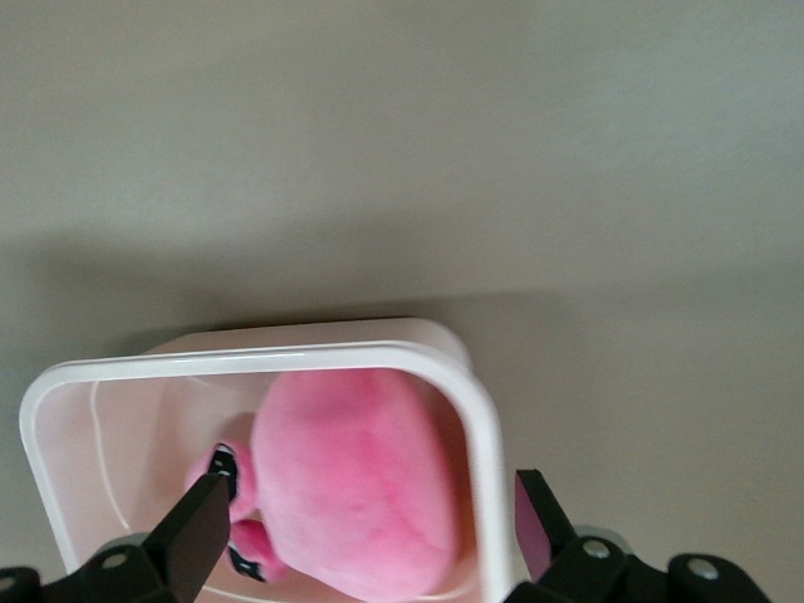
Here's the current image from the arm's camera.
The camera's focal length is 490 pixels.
<question>Tell me whether the jaws would still fall short of the toy seen at (344, 476) once pushed 12 inches along their axis. True or false?</question>
<answer>false</answer>
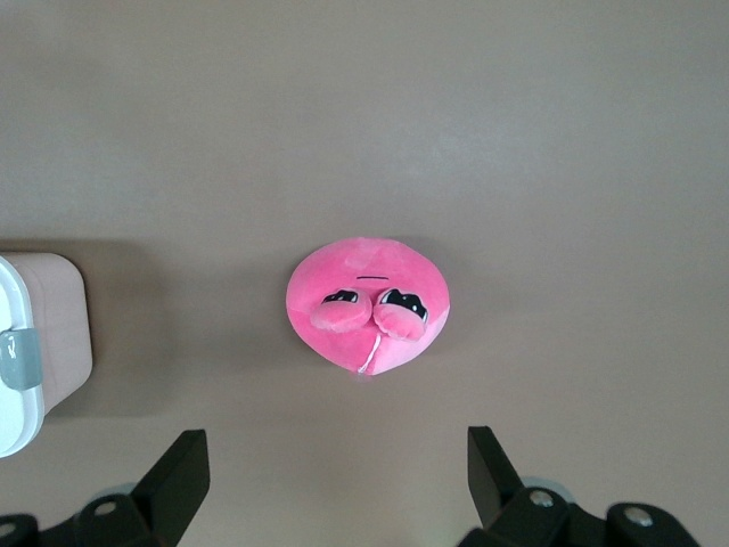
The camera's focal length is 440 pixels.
<question>Tell me whether the jaws would still fall short of the pink plush once pushed 20 inches along their axis. True or false?</question>
<answer>false</answer>
